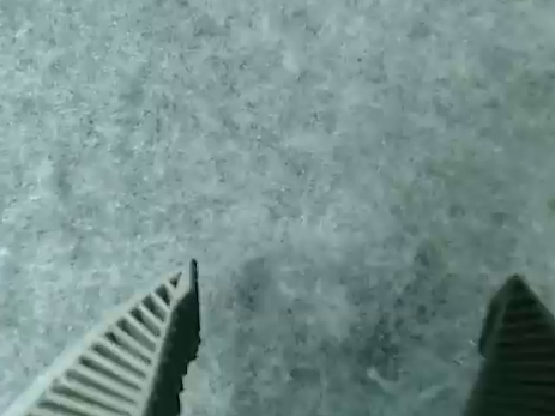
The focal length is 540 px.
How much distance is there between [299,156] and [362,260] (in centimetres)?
3.2

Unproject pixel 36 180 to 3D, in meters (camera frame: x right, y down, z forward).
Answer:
(-0.063, -0.007, 0.139)

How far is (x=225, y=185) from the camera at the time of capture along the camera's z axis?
0.472ft

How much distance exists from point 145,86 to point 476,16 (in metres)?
0.093

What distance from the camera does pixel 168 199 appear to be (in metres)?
0.142

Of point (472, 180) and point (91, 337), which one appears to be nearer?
point (91, 337)

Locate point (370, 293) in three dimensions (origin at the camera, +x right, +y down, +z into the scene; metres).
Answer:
(0.024, 0.022, 0.143)

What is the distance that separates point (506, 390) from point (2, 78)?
0.137m

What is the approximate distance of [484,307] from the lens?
5.75 inches

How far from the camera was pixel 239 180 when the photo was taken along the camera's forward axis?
0.474 feet

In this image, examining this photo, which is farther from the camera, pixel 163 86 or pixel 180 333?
pixel 163 86

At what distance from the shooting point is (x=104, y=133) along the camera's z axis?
0.468ft

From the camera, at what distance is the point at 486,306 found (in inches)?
5.75

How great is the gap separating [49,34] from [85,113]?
0.024 m

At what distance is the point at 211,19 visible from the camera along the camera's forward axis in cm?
14.8

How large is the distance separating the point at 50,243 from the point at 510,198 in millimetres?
121

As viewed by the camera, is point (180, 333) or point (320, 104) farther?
point (320, 104)

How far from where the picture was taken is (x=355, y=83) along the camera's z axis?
150mm

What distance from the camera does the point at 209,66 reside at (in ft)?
0.481

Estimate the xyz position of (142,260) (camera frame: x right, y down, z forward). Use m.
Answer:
(-0.035, 0.014, 0.139)

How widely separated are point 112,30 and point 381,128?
7.8 centimetres
